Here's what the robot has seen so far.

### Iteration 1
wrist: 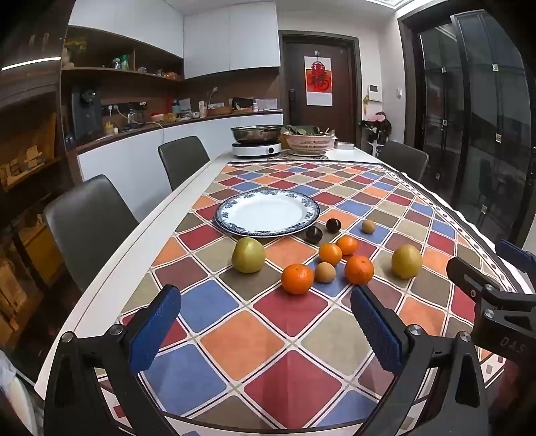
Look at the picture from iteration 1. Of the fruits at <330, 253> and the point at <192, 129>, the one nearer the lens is the fruits at <330, 253>.
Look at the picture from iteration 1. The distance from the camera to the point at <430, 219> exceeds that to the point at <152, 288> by 12.7 centimeters.

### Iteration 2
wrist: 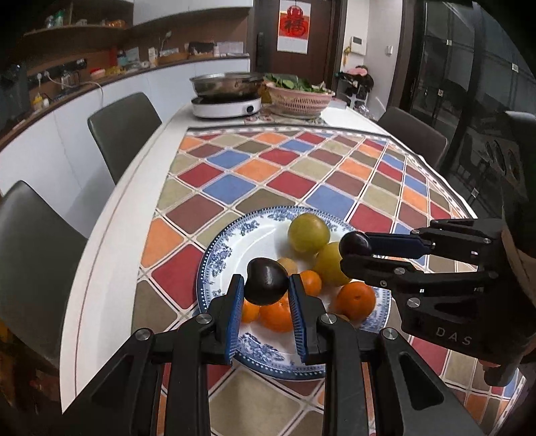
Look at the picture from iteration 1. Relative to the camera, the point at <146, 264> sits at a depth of 30.9 centimeters.
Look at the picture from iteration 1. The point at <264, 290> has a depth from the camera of 26.1 centimeters.

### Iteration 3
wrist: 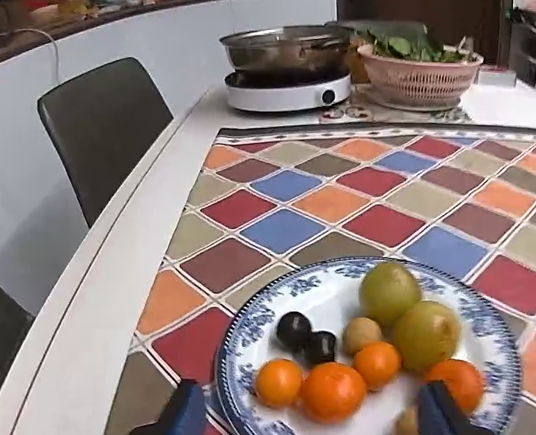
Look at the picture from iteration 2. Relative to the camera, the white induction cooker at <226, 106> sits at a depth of 54.8 centimeters.
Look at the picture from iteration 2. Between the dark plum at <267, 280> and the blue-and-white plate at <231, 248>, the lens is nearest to the dark plum.
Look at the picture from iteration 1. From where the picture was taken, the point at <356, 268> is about 24.2 centimeters away.
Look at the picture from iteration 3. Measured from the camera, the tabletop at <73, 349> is 33.5 centimeters away.
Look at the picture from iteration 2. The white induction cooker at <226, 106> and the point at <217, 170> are 31.6 centimeters apart.
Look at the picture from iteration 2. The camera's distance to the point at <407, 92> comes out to 121.4 centimeters.
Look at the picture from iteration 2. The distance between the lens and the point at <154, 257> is 23.5 centimeters.
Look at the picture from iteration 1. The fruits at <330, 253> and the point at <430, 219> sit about 33.6 centimeters from each other.
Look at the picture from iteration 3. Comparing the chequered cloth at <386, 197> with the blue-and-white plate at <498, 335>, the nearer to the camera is the blue-and-white plate.
